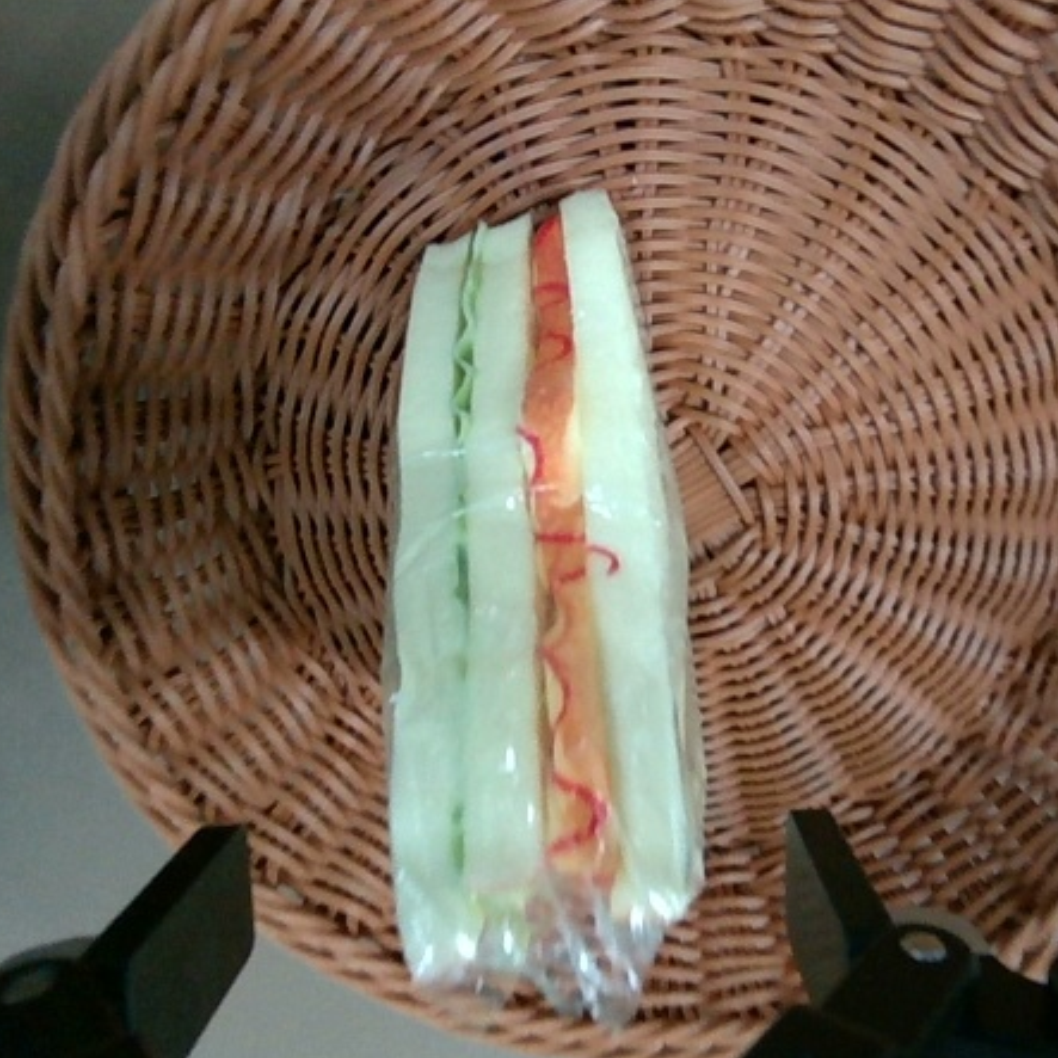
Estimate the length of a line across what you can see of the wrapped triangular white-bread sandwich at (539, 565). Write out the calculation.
Physical size: about 16.0 cm
Endpoints: (529, 215), (553, 1003)
Size in pixels = sqrt((553 - 529)^2 + (1003 - 215)^2) = 788 px
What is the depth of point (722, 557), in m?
0.25
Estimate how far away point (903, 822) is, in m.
0.27
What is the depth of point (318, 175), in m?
0.22
